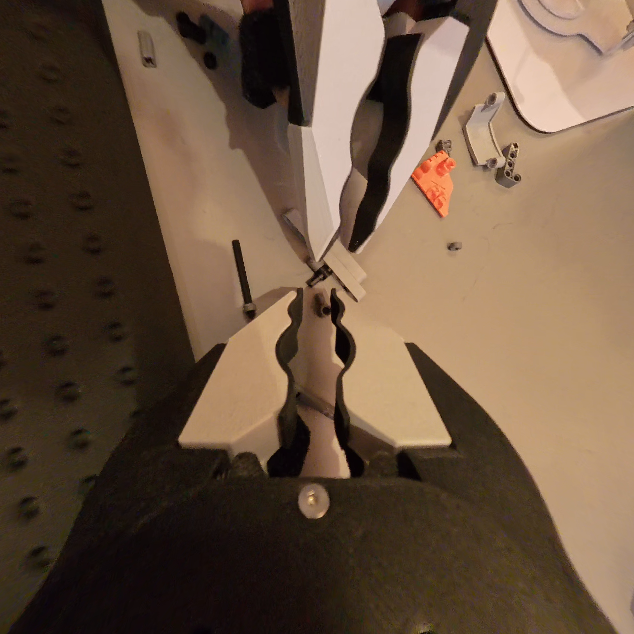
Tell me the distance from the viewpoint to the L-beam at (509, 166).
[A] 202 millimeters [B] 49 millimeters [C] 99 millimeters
[A]
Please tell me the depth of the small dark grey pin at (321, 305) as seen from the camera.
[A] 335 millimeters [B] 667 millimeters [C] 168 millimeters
[C]
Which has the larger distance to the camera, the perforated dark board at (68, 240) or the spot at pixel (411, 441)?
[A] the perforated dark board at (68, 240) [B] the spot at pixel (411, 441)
[A]
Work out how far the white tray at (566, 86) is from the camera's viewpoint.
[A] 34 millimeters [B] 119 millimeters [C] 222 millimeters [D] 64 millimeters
[C]
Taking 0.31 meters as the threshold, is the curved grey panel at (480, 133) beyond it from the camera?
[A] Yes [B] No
[B]
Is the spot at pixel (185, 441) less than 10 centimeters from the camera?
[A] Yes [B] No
[A]
